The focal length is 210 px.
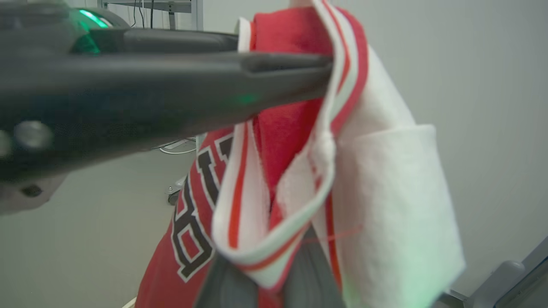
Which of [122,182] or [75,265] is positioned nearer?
[75,265]

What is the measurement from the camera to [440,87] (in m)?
0.41

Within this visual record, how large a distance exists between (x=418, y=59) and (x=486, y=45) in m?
0.11

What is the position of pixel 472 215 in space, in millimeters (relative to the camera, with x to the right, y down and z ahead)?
(460, 145, 459)

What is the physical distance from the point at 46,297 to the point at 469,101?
1.03 meters

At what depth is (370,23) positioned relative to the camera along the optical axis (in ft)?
1.42

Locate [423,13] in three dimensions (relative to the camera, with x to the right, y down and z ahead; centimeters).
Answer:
(28.7, -26.7, 38.3)

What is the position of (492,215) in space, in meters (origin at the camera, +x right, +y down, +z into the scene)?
(0.489, 0.139, 0.438)

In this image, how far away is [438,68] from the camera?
1.316ft

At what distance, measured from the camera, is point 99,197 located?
2.490ft

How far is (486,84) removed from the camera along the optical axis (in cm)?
37.1

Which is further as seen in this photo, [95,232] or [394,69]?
[95,232]

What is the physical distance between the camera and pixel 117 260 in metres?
0.57

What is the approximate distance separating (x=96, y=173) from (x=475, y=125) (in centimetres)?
125.5

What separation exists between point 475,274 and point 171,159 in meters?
1.19

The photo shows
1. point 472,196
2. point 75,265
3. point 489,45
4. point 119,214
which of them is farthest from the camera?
point 119,214

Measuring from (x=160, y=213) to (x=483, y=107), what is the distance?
3.043ft

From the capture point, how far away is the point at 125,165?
94.6 centimetres

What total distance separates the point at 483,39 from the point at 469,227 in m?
0.41

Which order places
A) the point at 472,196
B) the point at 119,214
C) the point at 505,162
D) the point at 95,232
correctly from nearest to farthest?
the point at 505,162 < the point at 472,196 < the point at 95,232 < the point at 119,214

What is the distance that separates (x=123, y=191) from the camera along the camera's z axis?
0.81 metres

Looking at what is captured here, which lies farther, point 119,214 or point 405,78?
point 119,214

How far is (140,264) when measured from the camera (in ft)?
1.87
